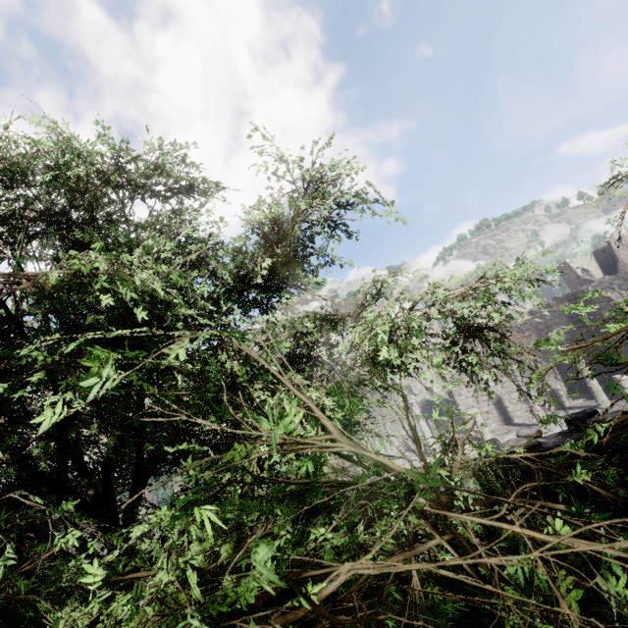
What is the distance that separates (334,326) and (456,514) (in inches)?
250

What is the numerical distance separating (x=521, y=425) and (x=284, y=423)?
25.9 meters

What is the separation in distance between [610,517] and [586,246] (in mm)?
87694

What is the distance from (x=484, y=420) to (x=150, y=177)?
2567cm

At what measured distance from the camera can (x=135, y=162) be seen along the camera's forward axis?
16.2ft

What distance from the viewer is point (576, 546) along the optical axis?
112 cm

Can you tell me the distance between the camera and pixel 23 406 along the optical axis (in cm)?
344

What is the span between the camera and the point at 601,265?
42.0 m

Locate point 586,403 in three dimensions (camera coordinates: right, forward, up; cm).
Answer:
(1808, 2084, -596)

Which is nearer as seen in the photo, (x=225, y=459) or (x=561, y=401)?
(x=225, y=459)

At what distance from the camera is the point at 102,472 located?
5.21 m

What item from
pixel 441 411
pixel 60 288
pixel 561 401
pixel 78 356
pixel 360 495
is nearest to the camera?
pixel 360 495

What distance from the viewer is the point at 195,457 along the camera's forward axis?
5.39 meters

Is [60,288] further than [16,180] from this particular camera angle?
No

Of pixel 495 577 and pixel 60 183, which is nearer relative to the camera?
pixel 495 577

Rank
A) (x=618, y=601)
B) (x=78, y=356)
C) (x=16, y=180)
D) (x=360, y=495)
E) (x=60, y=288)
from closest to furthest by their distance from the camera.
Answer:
(x=618, y=601) → (x=360, y=495) → (x=60, y=288) → (x=78, y=356) → (x=16, y=180)

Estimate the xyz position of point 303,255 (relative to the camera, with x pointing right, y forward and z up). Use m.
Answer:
(-0.15, 4.59, 0.85)

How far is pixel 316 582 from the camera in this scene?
1.64 meters

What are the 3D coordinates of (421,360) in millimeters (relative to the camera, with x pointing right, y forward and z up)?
(1249, 3650, -542)

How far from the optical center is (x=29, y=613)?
89.0 inches

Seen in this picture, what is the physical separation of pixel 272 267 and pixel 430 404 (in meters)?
33.3

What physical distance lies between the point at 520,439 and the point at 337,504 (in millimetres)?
6437

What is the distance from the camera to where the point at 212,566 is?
4.20 ft
